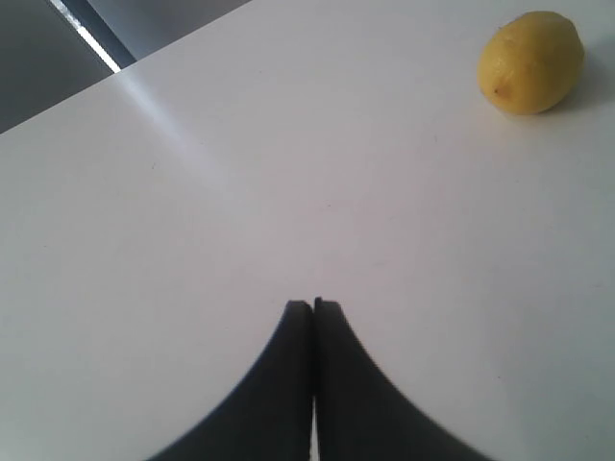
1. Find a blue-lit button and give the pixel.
not in this picture
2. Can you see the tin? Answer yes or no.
no
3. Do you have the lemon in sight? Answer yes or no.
yes
